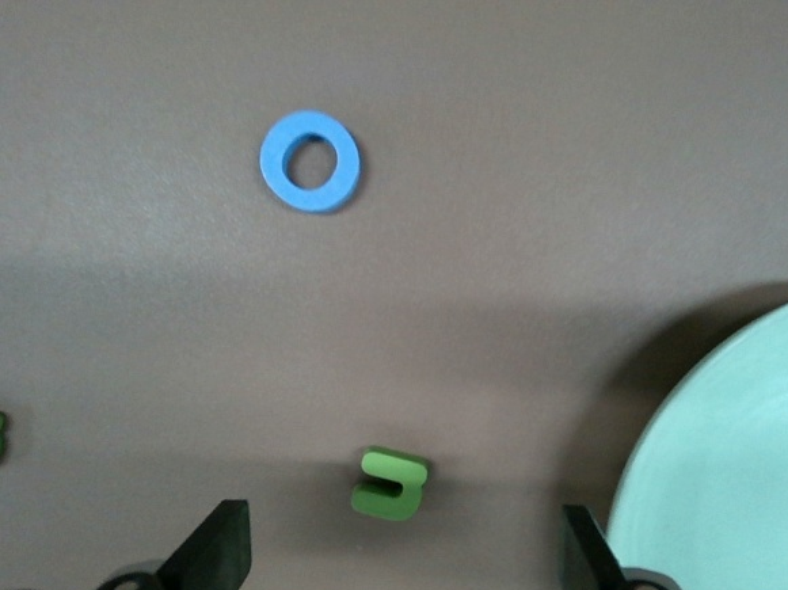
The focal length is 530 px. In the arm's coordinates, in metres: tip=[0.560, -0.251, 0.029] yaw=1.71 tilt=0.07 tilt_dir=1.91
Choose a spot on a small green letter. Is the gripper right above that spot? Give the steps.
Small green letter: pixel (394, 498)
Going straight down, the gripper lands at: (404, 498)
Gap right in the picture: about -0.004 m
Gap up in the picture: about 0.000 m
Picture right, in the arm's axes = (cos(yaw), sin(yaw)) = (cos(1.71), sin(1.71)) = (-0.139, 0.990)
Picture up, in the arm's axes = (-sin(yaw), cos(yaw)) = (-0.990, -0.139)
Move = gap right * picture right + gap up * picture up = -0.004 * (-0.139, 0.990) + 0.000 * (-0.990, -0.139) = (0.001, -0.004) m
Goal = tip + move = (0.560, -0.251) + (0.001, -0.004) = (0.561, -0.255) m
Length of the move = sqrt(0.001^2 + (-0.004)^2) = 0.004 m
Lined up (within 0.02 m)? 0.004 < 0.02, so yes
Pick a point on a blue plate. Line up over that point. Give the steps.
Blue plate: pixel (742, 498)
Going straight down, the gripper lands at: (404, 498)
Gap right in the picture: about 0.127 m
Gap up in the picture: about -0.007 m
Picture right, in the arm's axes = (cos(yaw), sin(yaw)) = (cos(1.71), sin(1.71)) = (-0.139, 0.990)
Picture up, in the arm's axes = (-sin(yaw), cos(yaw)) = (-0.990, -0.139)
Move = gap right * picture right + gap up * picture up = 0.127 * (-0.139, 0.990) + (-0.007) * (-0.990, -0.139) = (-0.011, 0.127) m
Goal = tip + move = (0.560, -0.251) + (-0.011, 0.127) = (0.549, -0.124) m
Length of the move = sqrt((-0.011)^2 + 0.127^2) = 0.127 m
Lined up to begin with (within 0.02 m)? 0.127 >= 0.02, so no
